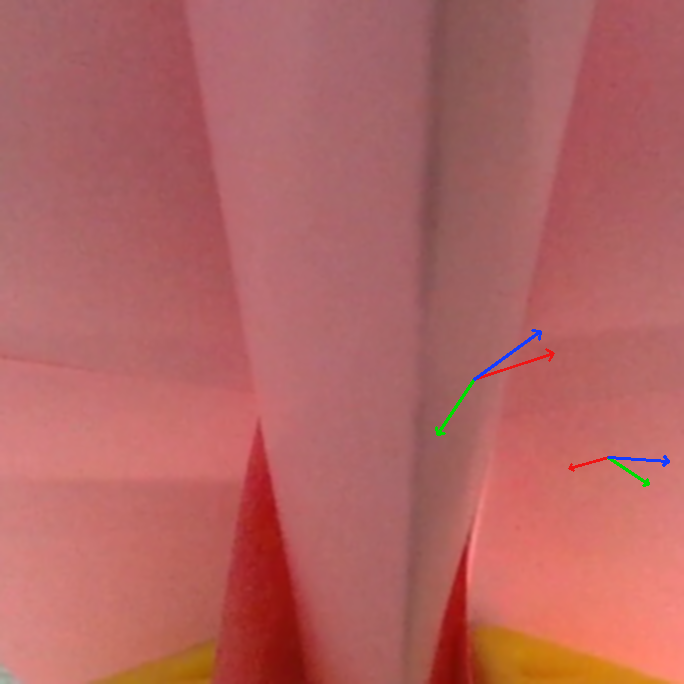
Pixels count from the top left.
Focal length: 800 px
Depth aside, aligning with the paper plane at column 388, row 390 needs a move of 0.2 cm right and 3.8 cm up.
